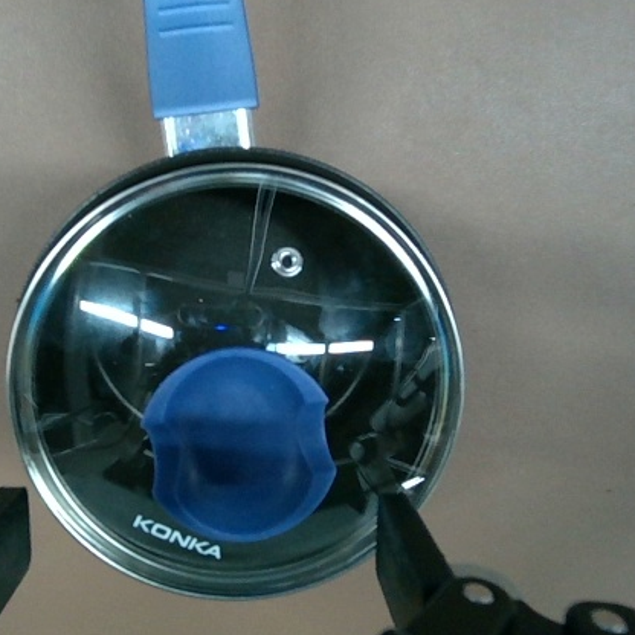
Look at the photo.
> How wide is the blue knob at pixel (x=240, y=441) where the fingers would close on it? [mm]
52 millimetres, roughly.
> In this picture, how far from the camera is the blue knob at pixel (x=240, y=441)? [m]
Its depth is about 0.180 metres.
